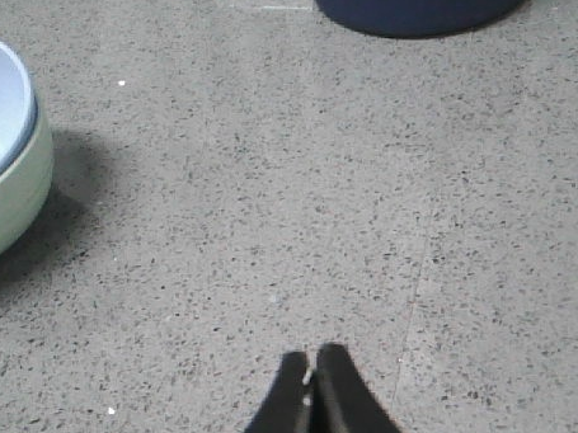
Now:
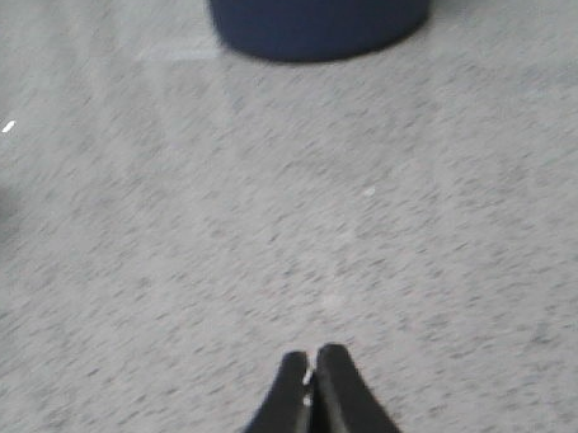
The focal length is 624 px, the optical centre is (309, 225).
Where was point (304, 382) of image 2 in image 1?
on the gripper
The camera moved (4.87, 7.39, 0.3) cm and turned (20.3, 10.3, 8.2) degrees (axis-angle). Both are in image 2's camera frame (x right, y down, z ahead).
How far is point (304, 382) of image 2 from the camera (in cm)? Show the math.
In image 1: it moves with the camera, so can't triangulate
Depth by eye ≈ 9.8 cm
